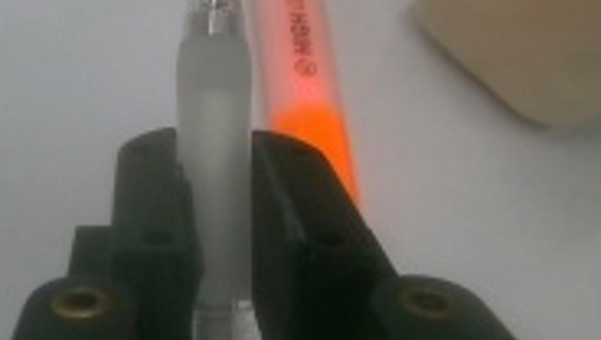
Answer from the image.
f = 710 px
Would you say the surface at (x=50, y=73) sits under 360 mm away from the camera? True or false?
True

How long would a straight line from the surface at (x=220, y=289) to the surface at (x=233, y=80) be? Answer in a sentence.
I get 27 mm.

Which one is farther, camera-wise: the surface at (x=37, y=83) or the frosted pen at (x=213, y=102)? Answer in a sentence.
I'd go with the surface at (x=37, y=83).

